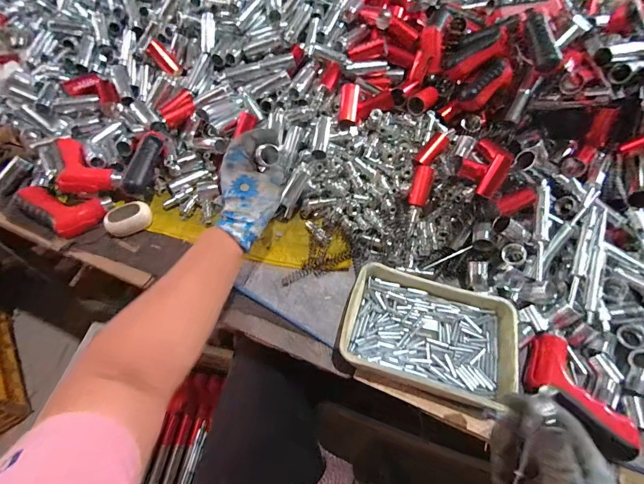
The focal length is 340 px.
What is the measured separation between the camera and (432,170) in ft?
1.741

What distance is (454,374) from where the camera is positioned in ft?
1.378

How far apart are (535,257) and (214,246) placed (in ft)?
1.392

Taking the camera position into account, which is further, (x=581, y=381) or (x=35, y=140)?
(x=35, y=140)

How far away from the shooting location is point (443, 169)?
1.794 ft

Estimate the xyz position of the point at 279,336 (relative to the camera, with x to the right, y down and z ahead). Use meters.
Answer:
(-0.055, 0.123, 0.448)

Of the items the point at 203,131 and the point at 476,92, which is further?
the point at 203,131

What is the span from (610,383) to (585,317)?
7.7cm

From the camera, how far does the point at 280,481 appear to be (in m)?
0.460

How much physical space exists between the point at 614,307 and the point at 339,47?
1.873ft

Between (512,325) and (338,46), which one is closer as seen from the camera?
(512,325)

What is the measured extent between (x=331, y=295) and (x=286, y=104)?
320 millimetres

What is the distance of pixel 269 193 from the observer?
1.342ft

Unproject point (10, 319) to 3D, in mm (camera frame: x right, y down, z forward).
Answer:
(-891, 223, 987)

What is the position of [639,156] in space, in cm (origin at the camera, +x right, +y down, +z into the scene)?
(47.5, -12.8, 51.4)

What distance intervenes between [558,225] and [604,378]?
0.660 feet

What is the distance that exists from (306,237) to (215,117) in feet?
0.812

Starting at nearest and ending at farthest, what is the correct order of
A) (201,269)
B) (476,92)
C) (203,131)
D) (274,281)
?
(201,269), (274,281), (476,92), (203,131)

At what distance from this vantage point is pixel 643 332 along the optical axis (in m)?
0.429

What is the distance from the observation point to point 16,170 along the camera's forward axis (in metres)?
0.544

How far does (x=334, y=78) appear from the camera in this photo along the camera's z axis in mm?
577

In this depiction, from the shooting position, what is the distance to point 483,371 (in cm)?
42.2

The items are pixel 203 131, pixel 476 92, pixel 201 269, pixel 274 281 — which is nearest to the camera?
pixel 201 269
